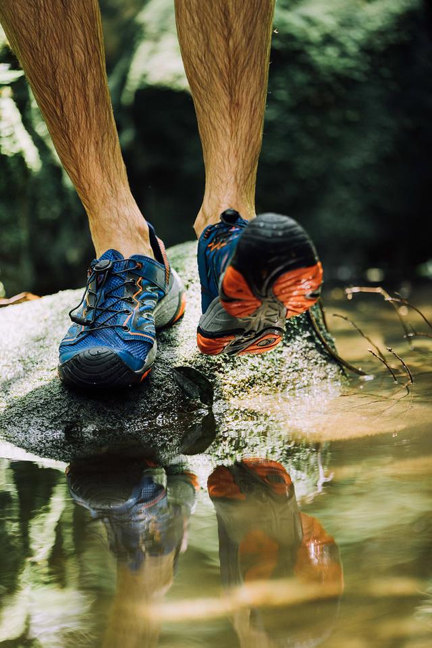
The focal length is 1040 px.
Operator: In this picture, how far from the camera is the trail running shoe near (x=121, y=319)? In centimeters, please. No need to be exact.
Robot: 127cm
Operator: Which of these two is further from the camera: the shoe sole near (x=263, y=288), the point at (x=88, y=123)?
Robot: the point at (x=88, y=123)
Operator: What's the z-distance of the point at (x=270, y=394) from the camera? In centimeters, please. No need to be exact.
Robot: 139cm
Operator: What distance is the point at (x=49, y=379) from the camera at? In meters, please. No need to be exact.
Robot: 1.35m
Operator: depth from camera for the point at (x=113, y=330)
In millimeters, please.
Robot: 1255mm
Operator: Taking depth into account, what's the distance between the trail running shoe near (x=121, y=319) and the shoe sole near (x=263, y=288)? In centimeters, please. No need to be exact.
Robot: 24cm
